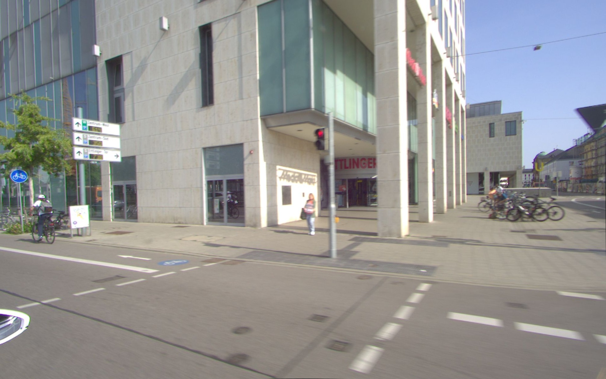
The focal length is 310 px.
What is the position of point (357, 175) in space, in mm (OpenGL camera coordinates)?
(4518, 1616, -25944)

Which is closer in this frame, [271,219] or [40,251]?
[40,251]

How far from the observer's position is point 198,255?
889cm

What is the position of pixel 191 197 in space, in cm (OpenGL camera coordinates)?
(-549, -9, -1518)

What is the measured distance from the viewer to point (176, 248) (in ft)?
32.4

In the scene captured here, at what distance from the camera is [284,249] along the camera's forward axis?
9.17 metres

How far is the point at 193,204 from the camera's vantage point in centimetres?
1510

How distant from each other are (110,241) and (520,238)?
47.6 ft

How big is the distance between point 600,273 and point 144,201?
18.0m

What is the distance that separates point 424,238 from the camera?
1049cm

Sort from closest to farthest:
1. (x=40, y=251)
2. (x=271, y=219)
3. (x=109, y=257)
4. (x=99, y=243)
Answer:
(x=109, y=257) → (x=40, y=251) → (x=99, y=243) → (x=271, y=219)

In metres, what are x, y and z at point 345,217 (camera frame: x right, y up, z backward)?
(2.47, -1.24, -18.32)

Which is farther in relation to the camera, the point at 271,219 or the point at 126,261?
the point at 271,219

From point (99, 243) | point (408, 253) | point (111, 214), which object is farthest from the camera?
point (111, 214)

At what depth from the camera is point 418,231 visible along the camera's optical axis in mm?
12283

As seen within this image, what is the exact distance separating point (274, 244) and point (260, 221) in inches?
135

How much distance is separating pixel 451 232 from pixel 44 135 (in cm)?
1911

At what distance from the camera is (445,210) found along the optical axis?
19.7 meters

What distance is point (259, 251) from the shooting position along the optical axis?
896 cm

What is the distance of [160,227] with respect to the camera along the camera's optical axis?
1508 centimetres

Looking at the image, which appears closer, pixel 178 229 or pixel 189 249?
pixel 189 249

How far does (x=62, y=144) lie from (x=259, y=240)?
37.7 ft

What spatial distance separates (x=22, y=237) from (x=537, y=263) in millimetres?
19122
